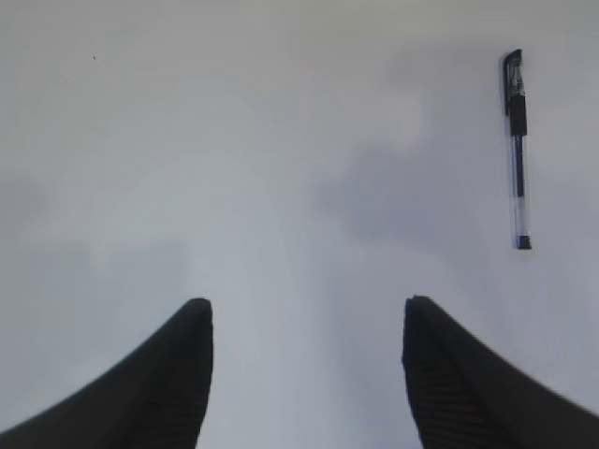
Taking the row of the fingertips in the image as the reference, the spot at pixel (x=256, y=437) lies below it.
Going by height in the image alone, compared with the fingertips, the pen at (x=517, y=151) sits higher.
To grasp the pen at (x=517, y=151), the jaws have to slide right.
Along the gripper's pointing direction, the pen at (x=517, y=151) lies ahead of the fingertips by 23 cm.
